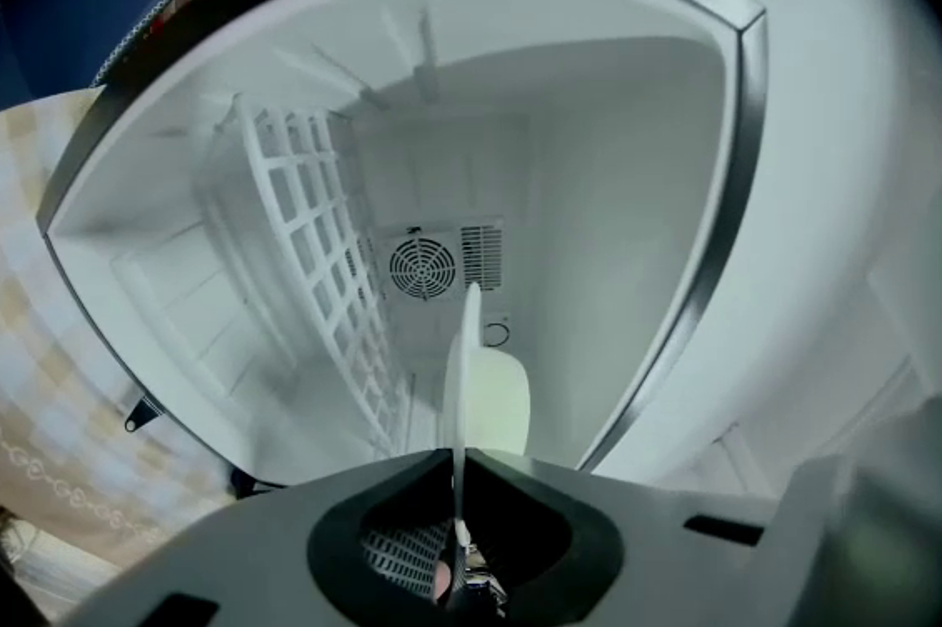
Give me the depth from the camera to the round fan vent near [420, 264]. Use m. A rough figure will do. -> Approximately 0.29 metres.
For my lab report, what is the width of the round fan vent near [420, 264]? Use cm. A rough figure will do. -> About 8 centimetres across.
